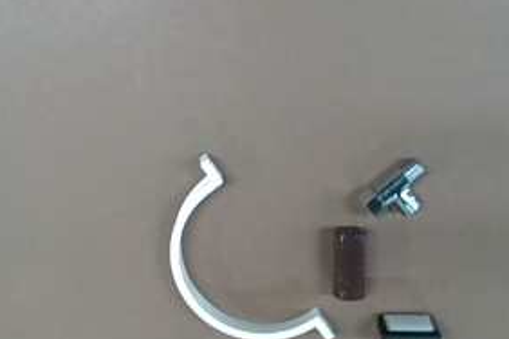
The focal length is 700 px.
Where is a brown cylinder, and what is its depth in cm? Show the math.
Location: (349, 287)
Endpoints: (349, 226), (349, 300)
Size in pixels = 300 − 226 = 74 px
Physical size ≈ 6.6 cm
Depth = focal length × physical size / size in pixels = 700 × 6.6 / 74 = 62.4 cm
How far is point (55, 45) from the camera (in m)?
0.62
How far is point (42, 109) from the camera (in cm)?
63.3
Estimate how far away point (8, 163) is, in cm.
64.3
